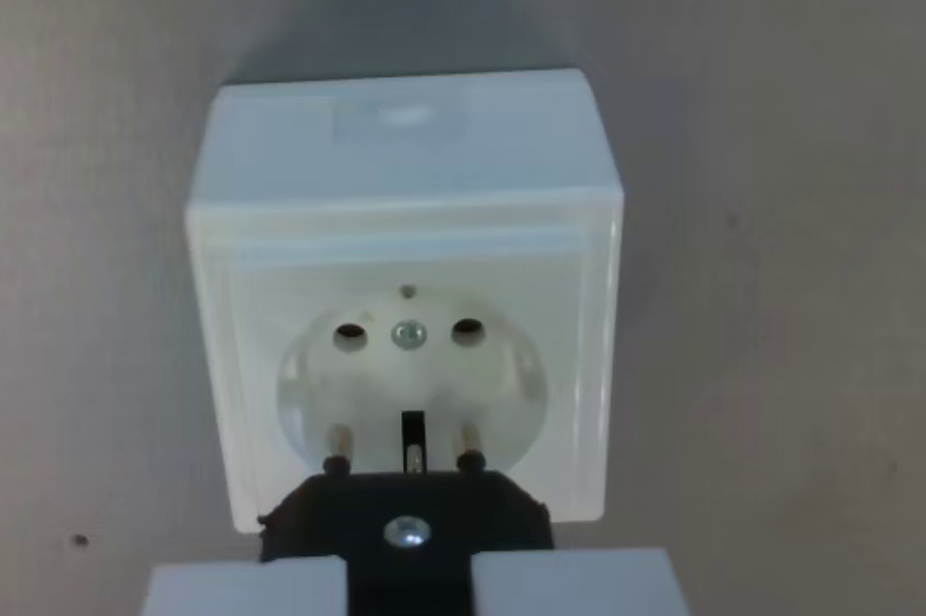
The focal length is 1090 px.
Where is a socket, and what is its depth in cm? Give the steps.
Location: (404, 238)
Edges: (200, 309), (614, 293)
Span in pixels = √((614 − 200)² + (309 − 293)²) = 414 px
Real span ≈ 5.8 cm
Depth = focal length × real span / span in pixels = 1090 × 5.8 / 414 = 15.3 cm
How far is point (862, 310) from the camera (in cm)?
21.1
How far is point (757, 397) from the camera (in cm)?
22.2
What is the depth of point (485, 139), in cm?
16.3
